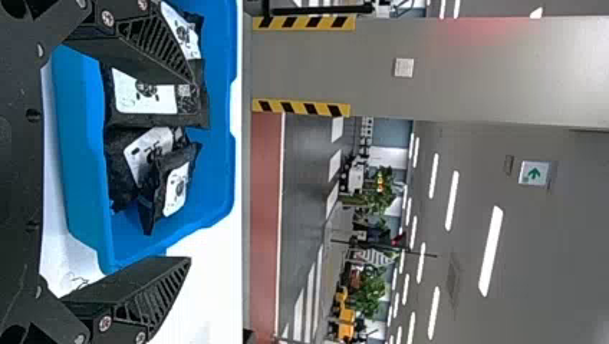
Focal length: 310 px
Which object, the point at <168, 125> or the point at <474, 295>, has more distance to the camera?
The point at <474, 295>.
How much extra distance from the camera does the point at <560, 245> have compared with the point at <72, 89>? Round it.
2.5 m.
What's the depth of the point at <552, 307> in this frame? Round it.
2.8 m.
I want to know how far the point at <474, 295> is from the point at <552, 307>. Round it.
2.1 m.
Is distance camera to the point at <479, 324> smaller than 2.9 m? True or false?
False.
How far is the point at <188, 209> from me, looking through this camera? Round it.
0.4 m.
